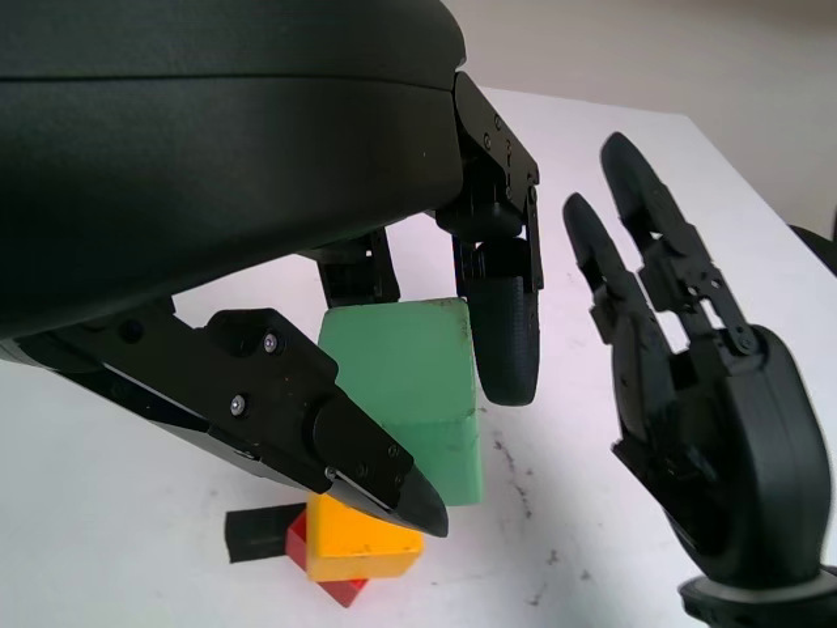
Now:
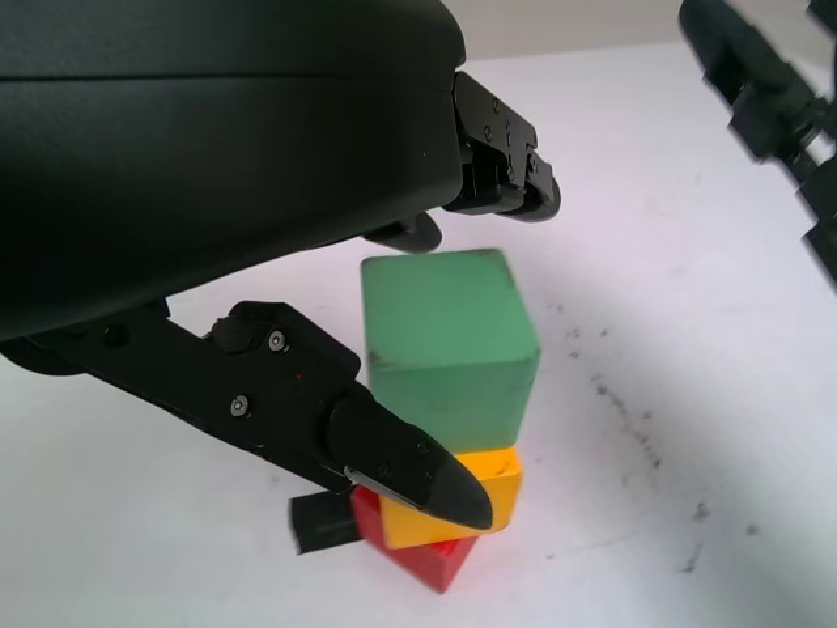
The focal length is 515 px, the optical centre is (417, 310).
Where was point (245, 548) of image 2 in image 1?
[184, 553]
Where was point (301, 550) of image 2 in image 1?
[231, 559]
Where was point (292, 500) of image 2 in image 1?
[227, 515]
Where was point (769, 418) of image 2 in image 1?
[618, 486]
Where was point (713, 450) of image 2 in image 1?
[572, 508]
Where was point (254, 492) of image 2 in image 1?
[195, 503]
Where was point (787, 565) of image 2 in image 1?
[602, 604]
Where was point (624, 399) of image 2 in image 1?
[514, 455]
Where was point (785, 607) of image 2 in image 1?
out of view
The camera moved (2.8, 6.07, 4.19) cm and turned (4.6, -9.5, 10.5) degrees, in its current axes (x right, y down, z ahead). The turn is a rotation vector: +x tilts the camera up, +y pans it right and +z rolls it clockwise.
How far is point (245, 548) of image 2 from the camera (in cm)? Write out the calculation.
In image 1: (184, 553)
Lens distortion: small
Corrected for the turn = (184, 553) rotated by (-4.6, 9.5, -10.5) degrees = (323, 622)
Disparity in x = 323 − 245 = 78 px
Pixels from centre = 323 − 417 = -94 px
Depth = (focal length × move right − pixels from centre × move ahead) / disparity = (515 × 2.8 − (-94) × 4.19) / 78 = (1442 − (-393.86)) / 78 = 1835.86 / 78 = 23.5 cm
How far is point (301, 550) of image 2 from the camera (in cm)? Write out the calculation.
In image 1: (231, 559)
Lens distortion: small
Corrected for the turn = (231, 559) rotated by (-4.6, 9.5, -10.5) degrees = (368, 624)
Disparity in y = 624 − 550 = 74 px
Pixels from centre = 624 − 310 = 314 px
Depth = (focal length × move down − pixels from centre × move ahead) / disparity = (515 × 6.07 − 314 × 4.19) / 74 = (3126.05 − 1315.66) / 74 = 1810.39 / 74 = 24.5 cm
